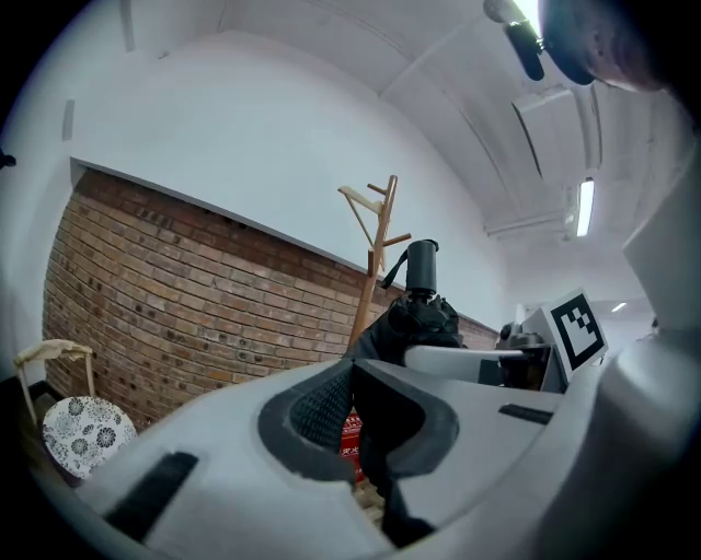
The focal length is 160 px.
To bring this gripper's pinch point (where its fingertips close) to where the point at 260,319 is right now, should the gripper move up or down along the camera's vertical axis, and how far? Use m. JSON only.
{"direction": "down", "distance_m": 0.137}

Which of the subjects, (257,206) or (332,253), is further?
(332,253)

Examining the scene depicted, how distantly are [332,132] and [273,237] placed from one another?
731 mm

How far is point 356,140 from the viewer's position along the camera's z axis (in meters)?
0.886

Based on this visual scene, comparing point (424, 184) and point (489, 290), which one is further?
point (489, 290)

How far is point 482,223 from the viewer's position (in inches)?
80.18

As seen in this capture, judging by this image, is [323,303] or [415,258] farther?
[323,303]

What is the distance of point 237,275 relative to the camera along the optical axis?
657mm

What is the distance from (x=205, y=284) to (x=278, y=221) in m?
0.430

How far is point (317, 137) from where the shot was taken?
743 millimetres

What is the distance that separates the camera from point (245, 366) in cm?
64.4

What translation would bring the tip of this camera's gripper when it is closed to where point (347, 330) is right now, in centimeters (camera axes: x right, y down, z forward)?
(-3.0, 24.8, 82.3)

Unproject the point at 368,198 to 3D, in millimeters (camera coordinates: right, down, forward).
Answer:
(98, -469, 898)

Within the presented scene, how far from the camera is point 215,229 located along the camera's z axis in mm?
609

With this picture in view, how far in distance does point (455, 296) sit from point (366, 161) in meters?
1.342

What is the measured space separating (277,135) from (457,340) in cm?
103.5

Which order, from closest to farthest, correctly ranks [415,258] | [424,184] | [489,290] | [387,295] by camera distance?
[415,258], [387,295], [424,184], [489,290]

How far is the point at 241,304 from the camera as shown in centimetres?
66.0

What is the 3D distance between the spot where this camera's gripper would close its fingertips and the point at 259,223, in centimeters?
68.2

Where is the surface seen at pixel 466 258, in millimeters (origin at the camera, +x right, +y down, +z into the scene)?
(1232, -221, 1567)

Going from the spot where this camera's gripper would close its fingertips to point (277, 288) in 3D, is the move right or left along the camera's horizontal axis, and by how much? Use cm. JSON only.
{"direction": "left", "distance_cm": 36.2}

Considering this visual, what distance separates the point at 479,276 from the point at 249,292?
2349mm

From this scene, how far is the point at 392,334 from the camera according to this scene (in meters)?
0.143

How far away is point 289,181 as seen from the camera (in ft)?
2.182

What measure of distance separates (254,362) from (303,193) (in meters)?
0.831

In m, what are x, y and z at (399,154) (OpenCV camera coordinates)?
(0.377, -0.987, 1.098)

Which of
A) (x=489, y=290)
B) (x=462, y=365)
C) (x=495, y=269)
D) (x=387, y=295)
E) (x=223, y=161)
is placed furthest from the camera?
(x=495, y=269)
